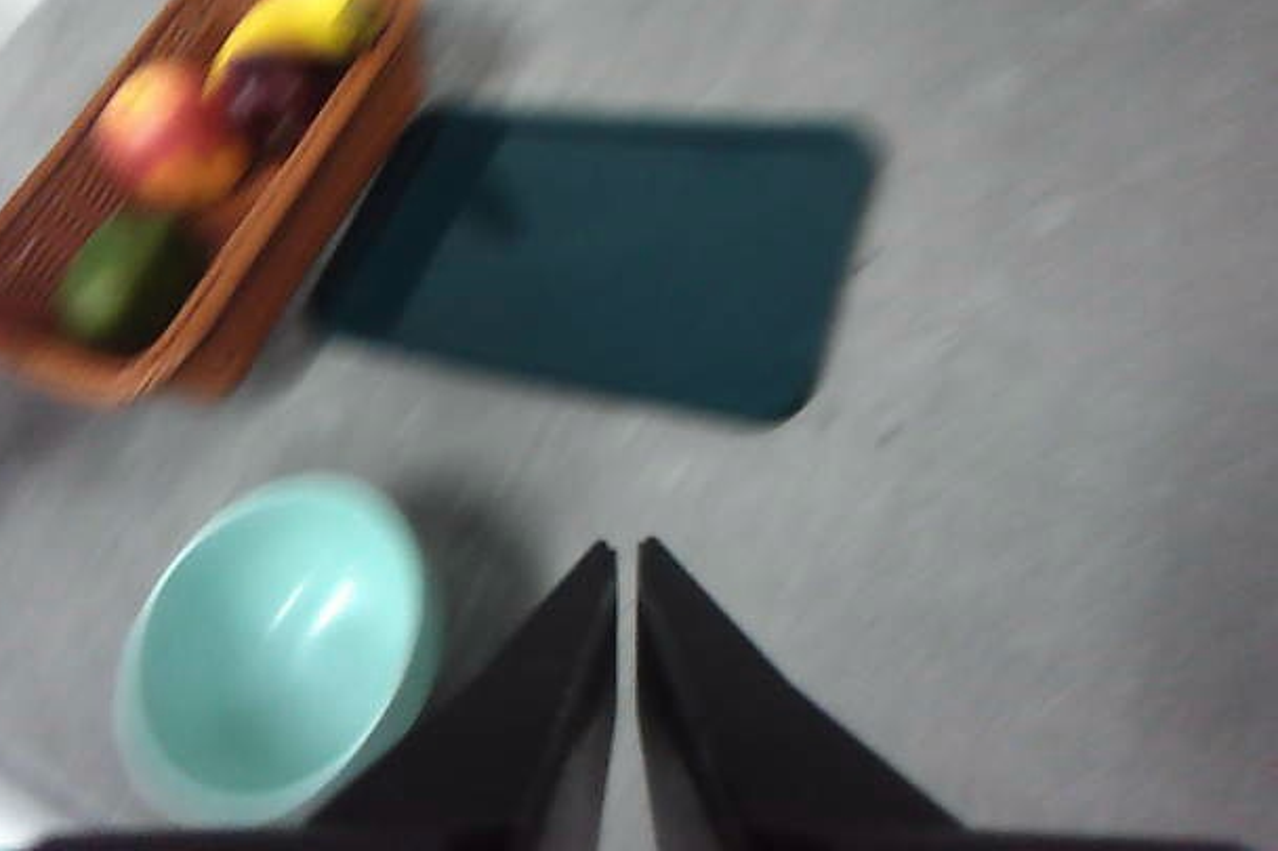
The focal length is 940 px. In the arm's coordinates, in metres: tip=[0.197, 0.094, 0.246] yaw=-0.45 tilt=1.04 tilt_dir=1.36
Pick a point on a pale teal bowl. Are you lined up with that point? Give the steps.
Pale teal bowl: pixel (280, 650)
Spot straight below the gripper: (885, 838)
Gap right in the image ≈ -0.230 m
Gap up in the image ≈ 0.076 m
Image right, in the arm's axes = (cos(yaw), sin(yaw)) = (cos(-0.45), sin(-0.45)) = (0.900, -0.435)
Image up, in the arm's axes = (-sin(yaw), cos(yaw)) = (0.435, 0.900)
Move = gap right * image right + gap up * image up = -0.230 * (0.900, -0.435) + 0.076 * (0.435, 0.900) = (-0.174, 0.168) m
New position = tip + move = (0.197, 0.094) + (-0.174, 0.168) = (0.023, 0.262) m
Length of the move = sqrt((-0.174)^2 + 0.168^2) = 0.242 m
Lined up (within 0.02 m)? 0.242 >= 0.02, so no
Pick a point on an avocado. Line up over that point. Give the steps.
Avocado: pixel (135, 272)
Spot straight below the gripper: (885, 838)
Gap right in the image ≈ -0.328 m
Gap up in the image ≈ 0.263 m
Image right, in the arm's axes = (cos(yaw), sin(yaw)) = (cos(-0.45), sin(-0.45)) = (0.900, -0.435)
Image up, in the arm's axes = (-sin(yaw), cos(yaw)) = (0.435, 0.900)
Move = gap right * image right + gap up * image up = -0.328 * (0.900, -0.435) + 0.263 * (0.435, 0.900) = (-0.181, 0.379) m
New position = tip + move = (0.197, 0.094) + (-0.181, 0.379) = (0.016, 0.473) m
Length of the move = sqrt((-0.181)^2 + 0.379^2) = 0.420 m
Lined up before the move (within 0.02 m)? 0.420 >= 0.02, so no
